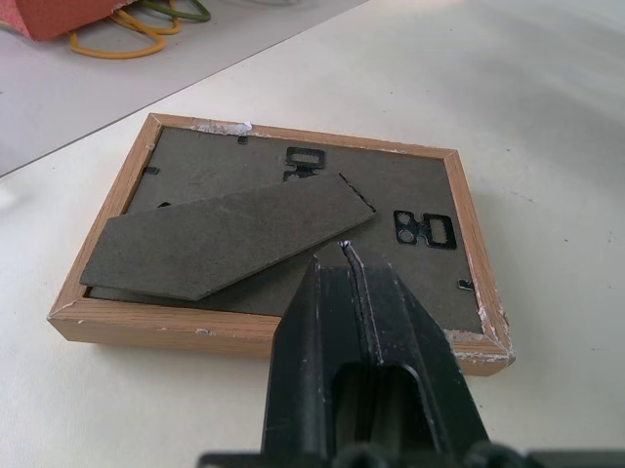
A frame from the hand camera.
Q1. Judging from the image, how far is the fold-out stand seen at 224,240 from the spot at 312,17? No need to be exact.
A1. My estimate is 268 mm.

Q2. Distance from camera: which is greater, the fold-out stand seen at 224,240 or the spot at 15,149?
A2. The spot at 15,149 is the farther one.

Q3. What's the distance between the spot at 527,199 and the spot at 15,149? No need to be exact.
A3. It comes to 288 mm.

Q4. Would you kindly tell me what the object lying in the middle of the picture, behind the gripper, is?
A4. It is a picture frame lying face down.

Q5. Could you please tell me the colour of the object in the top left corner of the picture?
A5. Red

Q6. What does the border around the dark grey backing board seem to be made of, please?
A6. Wood

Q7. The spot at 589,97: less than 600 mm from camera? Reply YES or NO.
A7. YES

